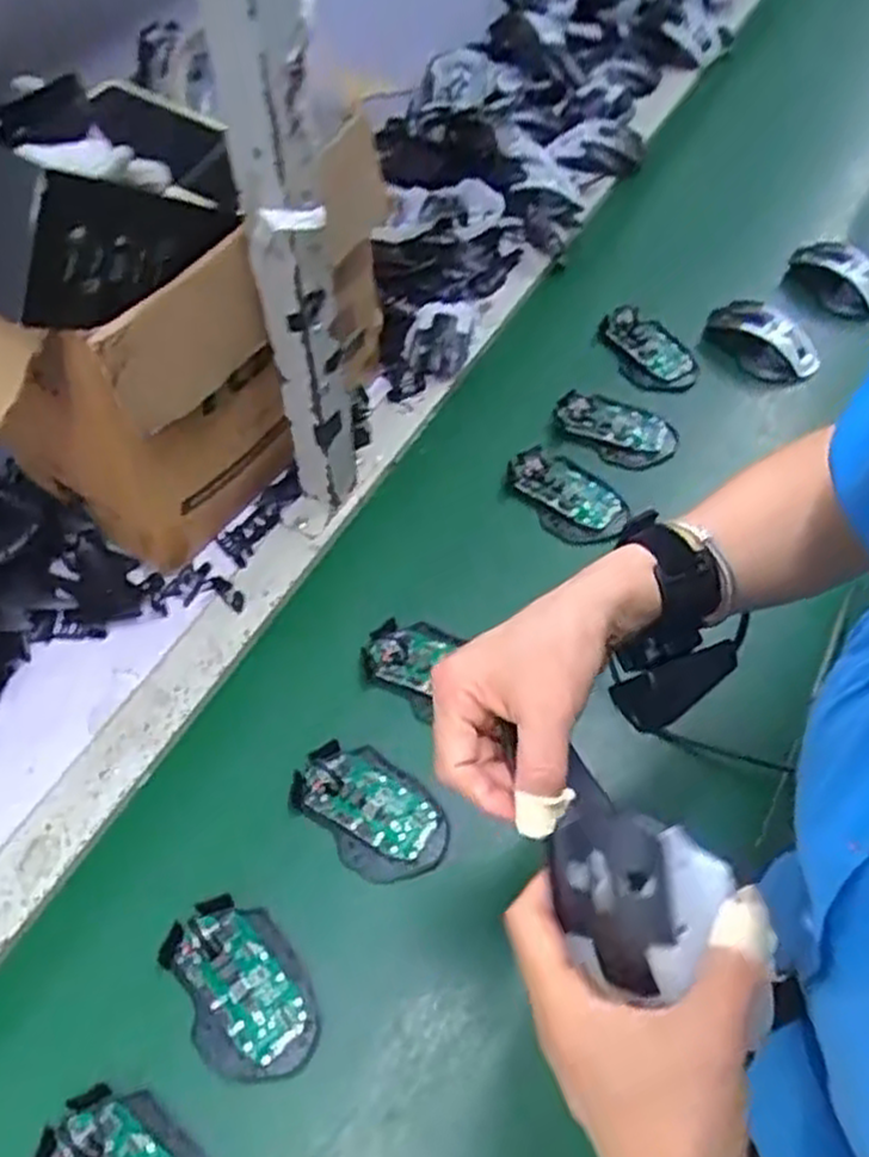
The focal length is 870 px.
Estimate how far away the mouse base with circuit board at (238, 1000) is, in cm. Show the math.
Edges: (205, 900), (282, 1079)
True span ≈ 12.2 cm
Span in pixels = √((282 - 205)² + (1079 - 900)²) = 195 px
Depth = focal length × true span / span in pixels = 870 × 12.2 / 195 = 54.4 cm
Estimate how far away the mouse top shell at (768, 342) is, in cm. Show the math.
Edges: (716, 308), (805, 381)
True span ≈ 11.6 cm
Span in pixels = √((805 - 716)² + (381 - 308)²) = 115 px
Depth = focal length × true span / span in pixels = 870 × 11.6 / 115 = 87.8 cm
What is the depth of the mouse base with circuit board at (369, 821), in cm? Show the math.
Edges: (317, 748), (432, 871)
True span ≈ 11.8 cm
Span in pixels = √((432 - 317)² + (871 - 748)²) = 168 px
Depth = focal length × true span / span in pixels = 870 × 11.8 / 168 = 61.1 cm
